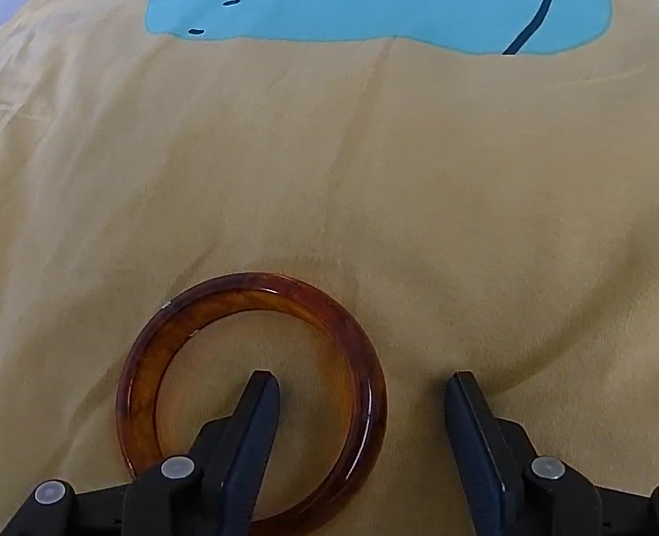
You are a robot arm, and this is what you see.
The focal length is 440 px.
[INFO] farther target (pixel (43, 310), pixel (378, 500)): Pixel (43, 310).
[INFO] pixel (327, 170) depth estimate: 14 cm.
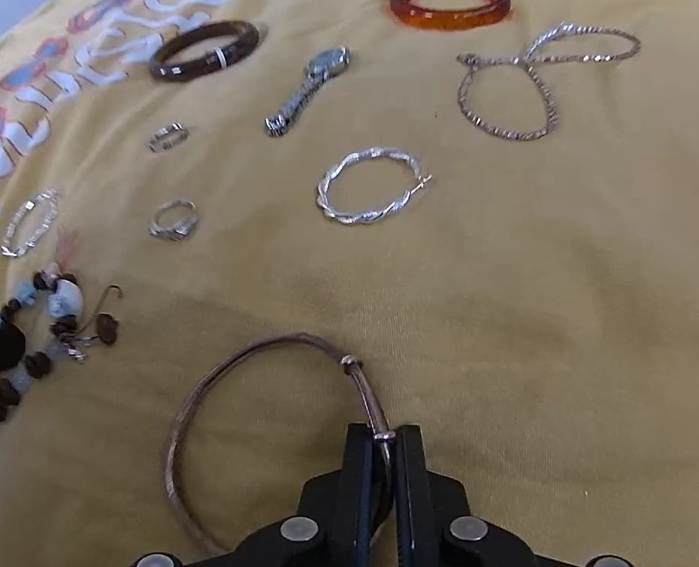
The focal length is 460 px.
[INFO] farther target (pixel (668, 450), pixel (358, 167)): Pixel (358, 167).
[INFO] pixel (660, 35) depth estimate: 22 cm.
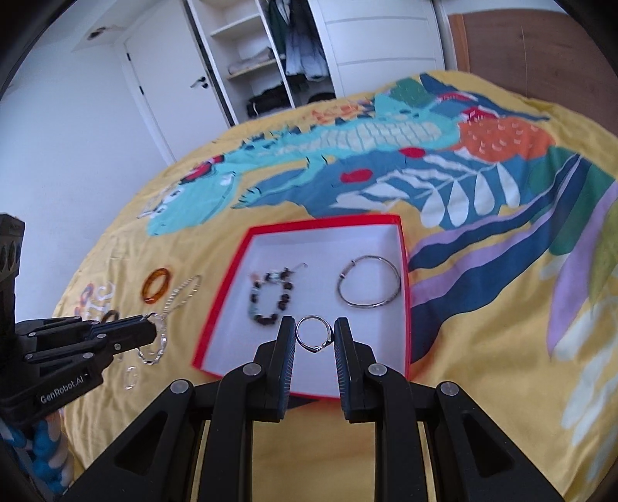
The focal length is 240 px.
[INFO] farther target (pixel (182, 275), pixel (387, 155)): Pixel (387, 155).
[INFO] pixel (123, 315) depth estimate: 35 cm.
